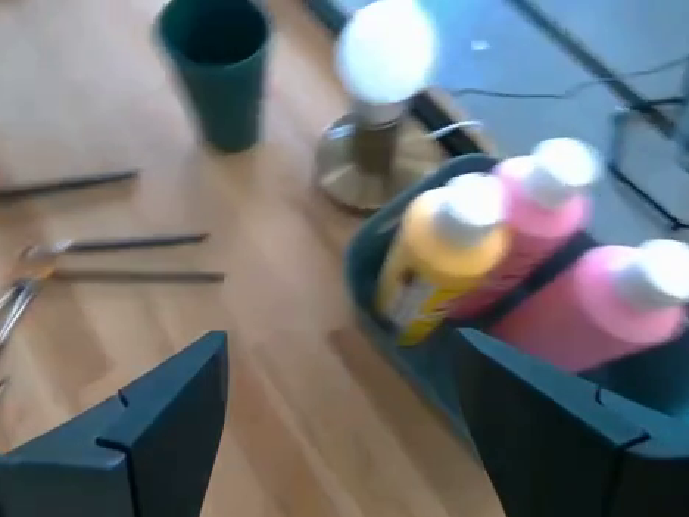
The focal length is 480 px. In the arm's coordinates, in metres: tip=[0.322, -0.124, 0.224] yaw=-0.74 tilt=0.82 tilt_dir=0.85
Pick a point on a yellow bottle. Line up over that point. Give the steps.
Yellow bottle: pixel (449, 245)
Spot straight below the gripper: (327, 447)
Offset right in the image ≈ 0.055 m
Offset up in the image ≈ 0.076 m
Image right, in the arm's axes = (cos(yaw), sin(yaw)) = (cos(-0.74), sin(-0.74)) = (0.738, -0.674)
Image up, in the arm's axes = (-sin(yaw), cos(yaw)) = (0.674, 0.738)
Move = offset right × image right + offset up × image up = 0.055 × (0.738, -0.674) + 0.076 × (0.674, 0.738) = (0.092, 0.019) m
New position = tip + move = (0.322, -0.124) + (0.092, 0.019) = (0.414, -0.105) m
Length of the move = √(0.092² + 0.019²) = 0.094 m
Lined up before moving (within 0.02 m)? 0.094 ≥ 0.02, so no
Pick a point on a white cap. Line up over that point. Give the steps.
White cap: pixel (666, 279)
Spot straight below the gripper: (327, 447)
Offset right in the image ≈ 0.138 m
Offset up in the image ≈ 0.050 m
Image right, in the arm's axes = (cos(yaw), sin(yaw)) = (cos(-0.74), sin(-0.74)) = (0.738, -0.674)
Image up, in the arm's axes = (-sin(yaw), cos(yaw)) = (0.674, 0.738)
Move = offset right × image right + offset up × image up = 0.138 × (0.738, -0.674) + 0.050 × (0.674, 0.738) = (0.136, -0.056) m
New position = tip + move = (0.322, -0.124) + (0.136, -0.056) = (0.458, -0.180) m
Length of the move = √(0.136² + (-0.056)²) = 0.147 m
Lined up before moving (within 0.02 m)? 0.147 ≥ 0.02, so no
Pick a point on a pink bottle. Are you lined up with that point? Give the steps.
Pink bottle: pixel (607, 311)
Spot straight below the gripper: (327, 447)
Offset right in the image ≈ 0.124 m
Offset up in the image ≈ 0.045 m
Image right, in the arm's axes = (cos(yaw), sin(yaw)) = (cos(-0.74), sin(-0.74)) = (0.738, -0.674)
Image up, in the arm's axes = (-sin(yaw), cos(yaw)) = (0.674, 0.738)
Move = offset right × image right + offset up × image up = 0.124 × (0.738, -0.674) + 0.045 × (0.674, 0.738) = (0.122, -0.050) m
New position = tip + move = (0.322, -0.124) + (0.122, -0.050) = (0.444, -0.174) m
Length of the move = √(0.122² + (-0.050)²) = 0.132 m
Lined up (within 0.02 m)? 0.132 ≥ 0.02, so no
